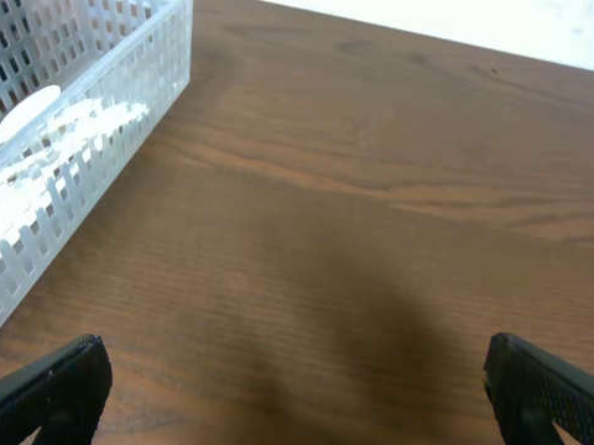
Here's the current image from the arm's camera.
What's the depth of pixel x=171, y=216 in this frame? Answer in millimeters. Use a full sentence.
Seen from the camera, pixel x=171, y=216 lies at a depth of 281 millimeters.
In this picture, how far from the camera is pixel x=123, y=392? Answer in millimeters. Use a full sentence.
Pixel x=123, y=392 lies at roughly 203 millimeters from the camera.
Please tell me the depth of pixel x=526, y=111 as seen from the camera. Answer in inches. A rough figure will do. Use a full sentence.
Seen from the camera, pixel x=526, y=111 lies at a depth of 18 inches.
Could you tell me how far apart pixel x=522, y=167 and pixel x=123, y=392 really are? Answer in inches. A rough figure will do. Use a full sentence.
The 3D distance between pixel x=522, y=167 and pixel x=123, y=392 comes to 15 inches.
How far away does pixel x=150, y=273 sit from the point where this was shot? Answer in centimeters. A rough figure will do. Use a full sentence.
Relative to the camera, pixel x=150, y=273 sits at a depth of 25 centimeters.
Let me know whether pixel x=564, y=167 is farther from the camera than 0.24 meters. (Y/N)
Y.
